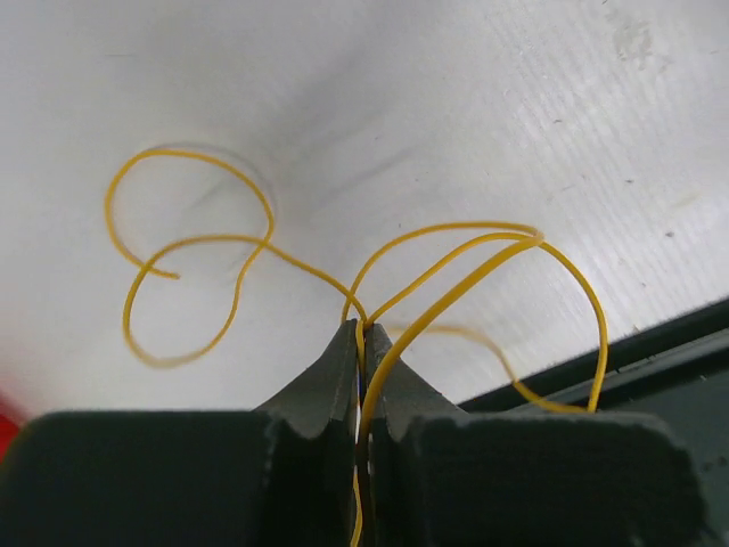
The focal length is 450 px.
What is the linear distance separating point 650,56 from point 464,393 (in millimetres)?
162

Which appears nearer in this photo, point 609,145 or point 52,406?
point 609,145

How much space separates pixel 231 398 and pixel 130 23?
0.601 feet

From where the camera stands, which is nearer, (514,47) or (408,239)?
(514,47)

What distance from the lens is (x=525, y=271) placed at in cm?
18.6

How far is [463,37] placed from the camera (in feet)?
0.466

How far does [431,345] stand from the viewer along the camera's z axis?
0.214m

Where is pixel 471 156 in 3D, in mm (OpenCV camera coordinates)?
(38, -45, 163)

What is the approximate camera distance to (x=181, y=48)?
0.500 ft

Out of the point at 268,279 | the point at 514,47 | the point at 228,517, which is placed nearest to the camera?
the point at 228,517

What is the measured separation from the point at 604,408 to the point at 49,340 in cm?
29.4

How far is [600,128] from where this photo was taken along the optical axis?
6.00 inches

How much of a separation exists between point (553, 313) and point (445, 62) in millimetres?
115

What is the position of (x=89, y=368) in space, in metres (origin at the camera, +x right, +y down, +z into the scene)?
(-0.157, 0.050, 0.249)

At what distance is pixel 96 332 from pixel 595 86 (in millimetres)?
252

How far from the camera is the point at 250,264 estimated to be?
0.199 m

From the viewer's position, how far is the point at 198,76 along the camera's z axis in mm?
157

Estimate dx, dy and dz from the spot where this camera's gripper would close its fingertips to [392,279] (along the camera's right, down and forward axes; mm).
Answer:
(13, -18, 46)

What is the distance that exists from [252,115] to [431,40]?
68mm

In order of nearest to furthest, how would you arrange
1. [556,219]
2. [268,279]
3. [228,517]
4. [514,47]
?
1. [228,517]
2. [514,47]
3. [556,219]
4. [268,279]

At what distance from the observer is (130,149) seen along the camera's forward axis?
17.5cm

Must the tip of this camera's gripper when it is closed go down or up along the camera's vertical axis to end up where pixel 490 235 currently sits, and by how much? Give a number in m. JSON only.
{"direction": "up", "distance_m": 0.035}

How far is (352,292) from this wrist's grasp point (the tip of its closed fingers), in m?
0.053

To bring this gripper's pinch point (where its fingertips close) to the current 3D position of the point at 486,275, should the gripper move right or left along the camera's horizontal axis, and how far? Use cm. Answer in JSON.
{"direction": "right", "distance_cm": 5.2}

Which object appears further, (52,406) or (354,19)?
(52,406)

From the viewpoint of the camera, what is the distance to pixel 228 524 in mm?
29

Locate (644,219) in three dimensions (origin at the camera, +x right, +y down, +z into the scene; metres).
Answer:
(0.105, -0.023, 0.168)
